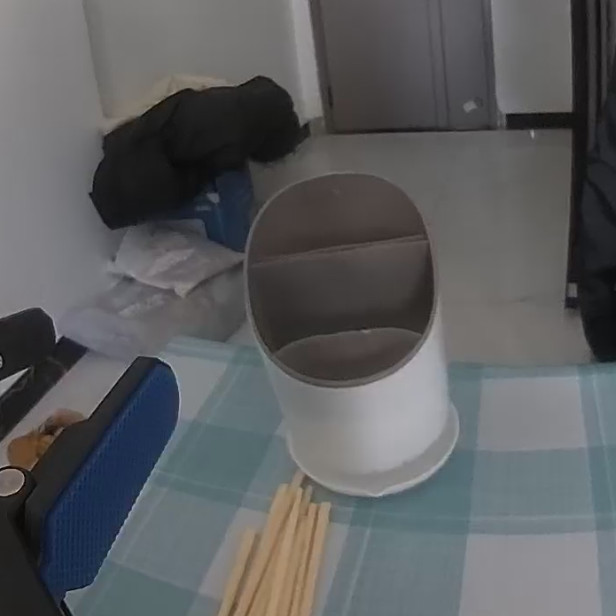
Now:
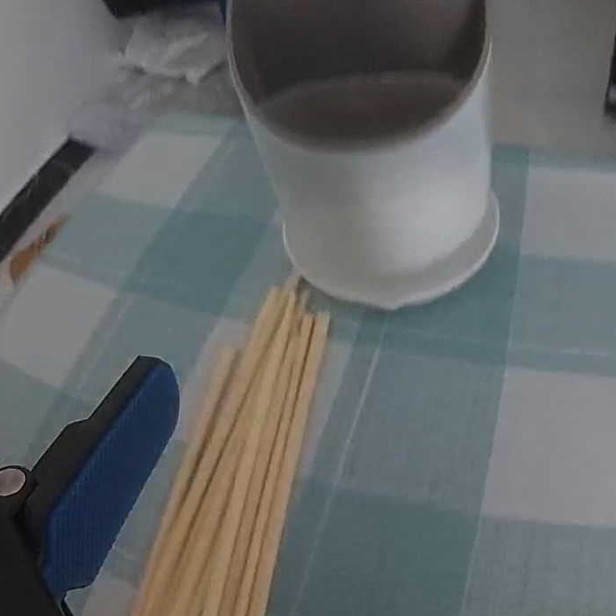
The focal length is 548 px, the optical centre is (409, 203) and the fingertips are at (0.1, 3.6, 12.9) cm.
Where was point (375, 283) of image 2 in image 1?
[364, 478]
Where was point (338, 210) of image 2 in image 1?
[334, 426]
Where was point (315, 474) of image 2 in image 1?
out of view
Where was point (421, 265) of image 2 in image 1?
[399, 463]
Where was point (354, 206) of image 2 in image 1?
[346, 423]
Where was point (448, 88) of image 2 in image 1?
[410, 335]
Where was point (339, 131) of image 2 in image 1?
[333, 371]
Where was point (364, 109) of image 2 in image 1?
[350, 354]
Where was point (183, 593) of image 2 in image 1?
out of view
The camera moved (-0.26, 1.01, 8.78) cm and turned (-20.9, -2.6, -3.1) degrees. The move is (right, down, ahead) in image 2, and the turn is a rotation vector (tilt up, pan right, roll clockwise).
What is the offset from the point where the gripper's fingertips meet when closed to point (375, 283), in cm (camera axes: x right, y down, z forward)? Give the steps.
Same point in image 1: (364, 478)
Lens distortion: too large to triangulate
Depth ≈ 25.4 cm
Right of the camera = (x - centre x) · depth / focal length = (375 - 409) · 25.4 / 548 = -1.6 cm
Down from the camera = (y - centre y) · depth / focal length = (283 - 203) · 25.4 / 548 = 3.7 cm
Offset = (right, down, depth) - fingertips = (-1.6, 3.7, 25.4) - (0.1, 3.6, 12.9) = (-1.7, 0.1, 12.5) cm
Is that point where the fingertips would close? no
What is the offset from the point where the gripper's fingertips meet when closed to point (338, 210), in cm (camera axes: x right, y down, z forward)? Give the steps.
Same point in image 1: (334, 426)
Lens distortion: too large to triangulate
Depth ≈ 22.2 cm
Right of the camera = (x - centre x) · depth / focal length = (338 - 409) · 22.2 / 548 = -2.9 cm
Down from the camera = (y - centre y) · depth / focal length = (210 - 203) · 22.2 / 548 = 0.3 cm
Offset = (right, down, depth) - fingertips = (-2.9, 0.3, 22.2) - (0.1, 3.6, 12.9) = (-3.0, -3.3, 9.3) cm
Is that point where the fingertips would close? no
